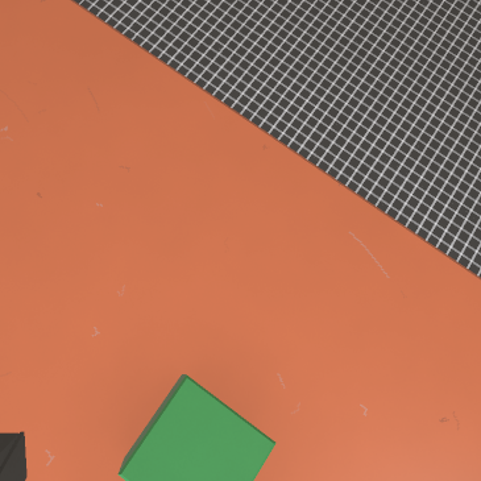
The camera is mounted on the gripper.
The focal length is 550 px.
If you compare the cube seen at (x=195, y=451) and point (x=112, y=113), the one nearest the gripper jaws is the cube seen at (x=195, y=451).
Along the tool axis, point (x=450, y=297) sits beyond the tool tip by 13.3 cm.
To grasp point (x=450, y=297), the jaws have to slide right.
Centering the tool tip on point (x=158, y=240) calls for a sideways translation of 3.5 cm left.
The vertical component of point (x=158, y=240)'s offset from the gripper axis, in the wrist image, is 1.3 cm up.
Counting only the direction the gripper points, point (x=158, y=240) is ahead of the jaw tips by 13.3 cm.
